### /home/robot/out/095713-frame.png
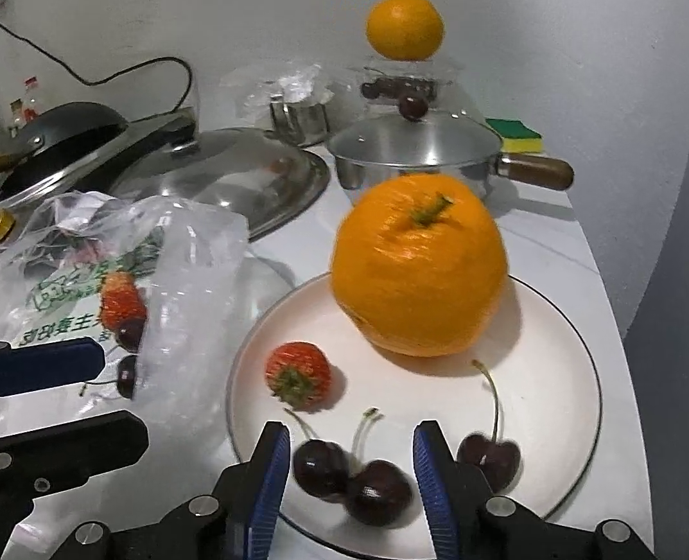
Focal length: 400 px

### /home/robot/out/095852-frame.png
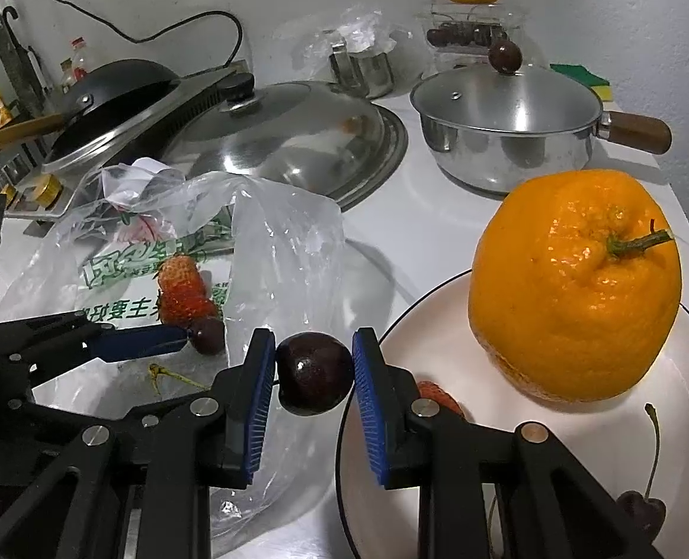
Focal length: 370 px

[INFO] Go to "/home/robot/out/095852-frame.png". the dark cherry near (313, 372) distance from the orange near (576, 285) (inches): 3.3
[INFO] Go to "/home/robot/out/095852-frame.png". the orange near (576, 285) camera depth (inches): 3.6
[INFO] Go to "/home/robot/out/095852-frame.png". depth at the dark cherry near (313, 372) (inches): 4.4
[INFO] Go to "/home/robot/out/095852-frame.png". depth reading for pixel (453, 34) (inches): 13.6
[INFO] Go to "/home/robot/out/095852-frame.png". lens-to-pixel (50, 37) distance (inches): 24.5
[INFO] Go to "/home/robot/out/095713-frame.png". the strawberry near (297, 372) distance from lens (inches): 7.3
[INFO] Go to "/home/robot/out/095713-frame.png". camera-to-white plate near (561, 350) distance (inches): 7.5
